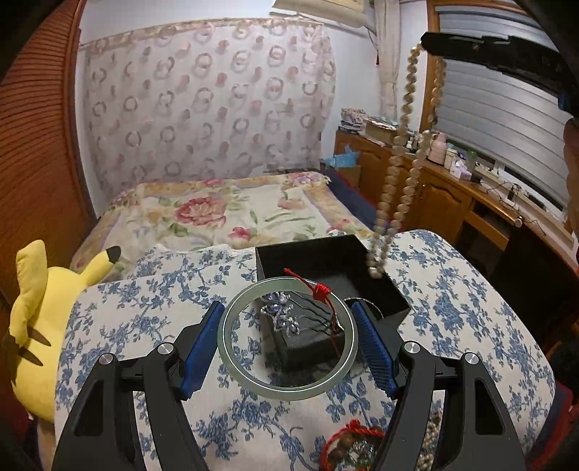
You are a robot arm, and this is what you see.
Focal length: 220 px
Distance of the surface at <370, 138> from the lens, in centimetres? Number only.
164.3
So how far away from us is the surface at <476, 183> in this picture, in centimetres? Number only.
108.9
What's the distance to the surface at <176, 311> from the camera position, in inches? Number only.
9.2
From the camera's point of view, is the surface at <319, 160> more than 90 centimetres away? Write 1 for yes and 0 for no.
1
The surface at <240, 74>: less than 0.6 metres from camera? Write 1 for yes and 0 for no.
0
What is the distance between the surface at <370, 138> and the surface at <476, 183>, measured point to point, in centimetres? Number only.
95.2
